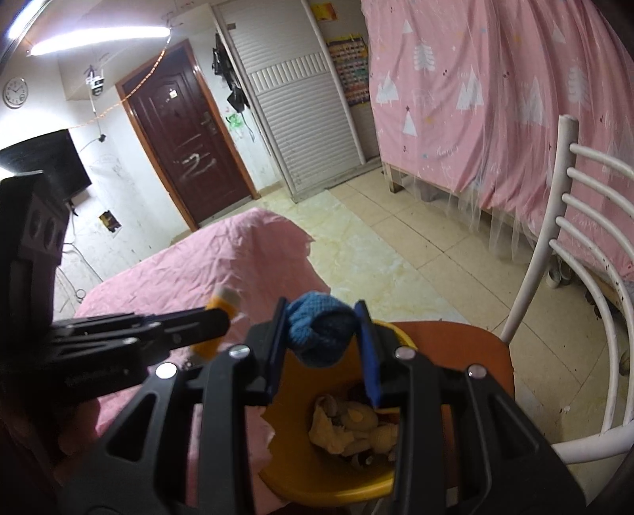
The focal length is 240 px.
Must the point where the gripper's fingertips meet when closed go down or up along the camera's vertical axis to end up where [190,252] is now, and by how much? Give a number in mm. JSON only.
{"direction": "up", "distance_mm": 33}

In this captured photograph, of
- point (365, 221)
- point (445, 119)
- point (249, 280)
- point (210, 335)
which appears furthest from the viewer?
point (365, 221)

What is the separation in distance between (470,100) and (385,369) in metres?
1.189

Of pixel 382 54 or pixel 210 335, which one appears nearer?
pixel 210 335

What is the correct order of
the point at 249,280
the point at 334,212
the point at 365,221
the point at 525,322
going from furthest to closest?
1. the point at 334,212
2. the point at 365,221
3. the point at 525,322
4. the point at 249,280

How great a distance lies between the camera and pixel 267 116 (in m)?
1.705

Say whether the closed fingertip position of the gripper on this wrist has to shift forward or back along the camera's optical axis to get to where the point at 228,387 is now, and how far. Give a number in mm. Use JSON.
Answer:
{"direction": "back", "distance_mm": 69}

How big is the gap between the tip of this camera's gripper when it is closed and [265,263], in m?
0.246

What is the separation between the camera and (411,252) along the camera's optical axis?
1253 millimetres

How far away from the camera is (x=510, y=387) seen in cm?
29.3

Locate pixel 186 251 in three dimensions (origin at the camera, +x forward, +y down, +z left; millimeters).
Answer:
(352, 3, 217)

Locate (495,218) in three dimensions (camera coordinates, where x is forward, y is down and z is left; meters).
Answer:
(0.877, -0.142, -0.772)

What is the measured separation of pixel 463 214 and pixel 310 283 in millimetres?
1046

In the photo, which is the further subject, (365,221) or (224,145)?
(224,145)

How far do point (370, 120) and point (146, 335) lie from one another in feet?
7.746

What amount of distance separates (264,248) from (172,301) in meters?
0.162

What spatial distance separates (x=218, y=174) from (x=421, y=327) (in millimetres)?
2522

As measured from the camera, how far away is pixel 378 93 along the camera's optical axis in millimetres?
1312

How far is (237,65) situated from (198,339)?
2037 millimetres

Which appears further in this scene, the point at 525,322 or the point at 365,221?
the point at 365,221

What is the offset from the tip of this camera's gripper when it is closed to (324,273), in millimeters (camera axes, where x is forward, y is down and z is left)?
(1221, 96, -17)

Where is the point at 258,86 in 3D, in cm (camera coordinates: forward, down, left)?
(155.1, -127.6, 49.1)

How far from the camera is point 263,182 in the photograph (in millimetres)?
2593

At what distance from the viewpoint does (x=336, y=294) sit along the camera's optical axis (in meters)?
1.208

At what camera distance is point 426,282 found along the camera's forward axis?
1069 millimetres

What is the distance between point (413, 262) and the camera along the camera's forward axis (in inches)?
46.98

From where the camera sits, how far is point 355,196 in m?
1.920
